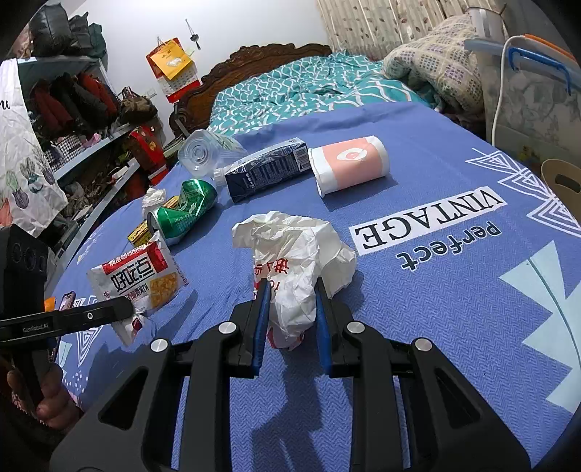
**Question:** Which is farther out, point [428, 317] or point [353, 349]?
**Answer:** point [428, 317]

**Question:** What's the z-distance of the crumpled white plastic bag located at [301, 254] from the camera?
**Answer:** ~4.7 inches

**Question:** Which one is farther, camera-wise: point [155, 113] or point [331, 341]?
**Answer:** point [155, 113]

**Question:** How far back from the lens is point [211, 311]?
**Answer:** ~6.9 inches

